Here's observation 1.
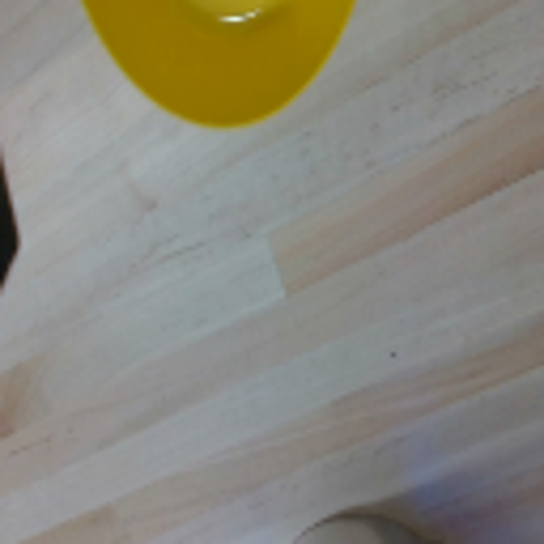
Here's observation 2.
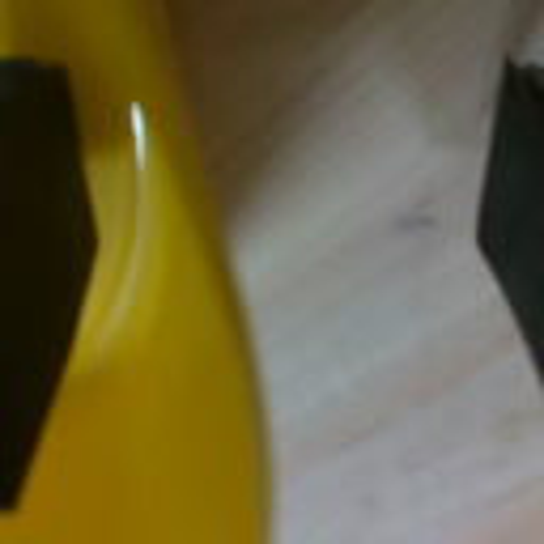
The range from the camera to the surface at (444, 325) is 9.5 centimetres.
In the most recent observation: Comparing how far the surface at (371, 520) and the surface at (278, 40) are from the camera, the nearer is the surface at (278, 40).
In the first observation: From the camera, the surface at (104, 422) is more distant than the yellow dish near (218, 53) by 11.8 centimetres.
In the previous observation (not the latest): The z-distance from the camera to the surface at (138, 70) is 22.1 centimetres.
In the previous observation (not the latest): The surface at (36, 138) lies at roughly 26.6 centimetres from the camera.
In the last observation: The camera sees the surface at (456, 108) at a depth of 7.6 centimetres.
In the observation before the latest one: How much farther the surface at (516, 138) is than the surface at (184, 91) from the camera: 3.9 centimetres.
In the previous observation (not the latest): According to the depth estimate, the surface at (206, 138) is 26.5 centimetres from the camera.
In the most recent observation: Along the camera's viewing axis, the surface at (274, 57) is 7.1 centimetres out.
